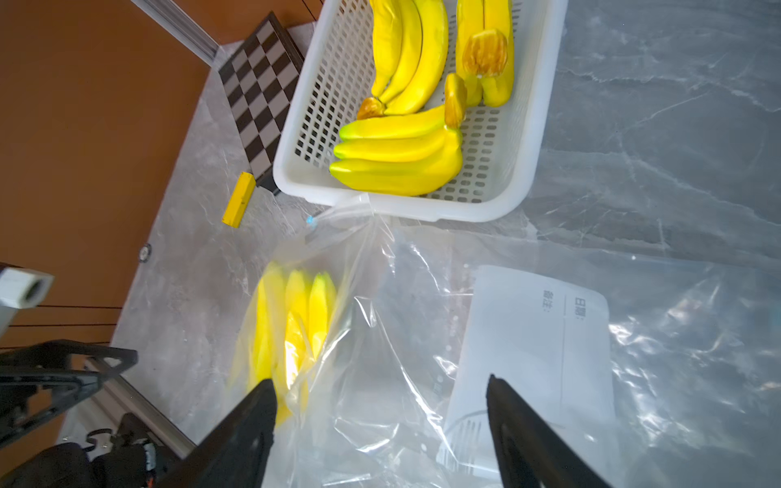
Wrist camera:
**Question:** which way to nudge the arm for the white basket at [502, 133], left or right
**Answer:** Should be right.

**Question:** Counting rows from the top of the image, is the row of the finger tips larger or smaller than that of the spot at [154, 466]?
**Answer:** The row number is smaller for the finger tips.

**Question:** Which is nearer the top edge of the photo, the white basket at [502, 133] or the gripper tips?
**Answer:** The white basket at [502, 133] is nearer the top of the photo than the gripper tips.

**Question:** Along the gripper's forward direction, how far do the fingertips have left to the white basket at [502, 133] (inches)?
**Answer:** About 10.6 inches along the axis.

